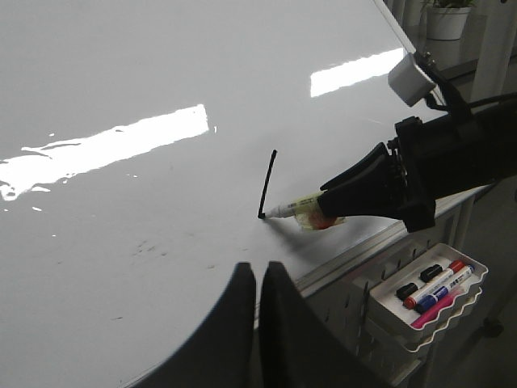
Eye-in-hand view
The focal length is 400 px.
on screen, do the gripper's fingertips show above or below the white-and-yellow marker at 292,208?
Below.
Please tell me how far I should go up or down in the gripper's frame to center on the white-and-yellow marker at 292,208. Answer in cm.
Down by 8.8 cm.
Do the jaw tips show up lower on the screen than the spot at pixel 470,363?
No.
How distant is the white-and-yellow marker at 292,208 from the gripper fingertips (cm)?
26.3 cm.
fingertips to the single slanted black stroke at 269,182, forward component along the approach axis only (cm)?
29.4 cm.
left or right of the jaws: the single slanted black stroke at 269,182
Right.
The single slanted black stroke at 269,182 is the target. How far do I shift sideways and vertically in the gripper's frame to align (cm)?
Right by 1.5 cm and down by 8.0 cm.
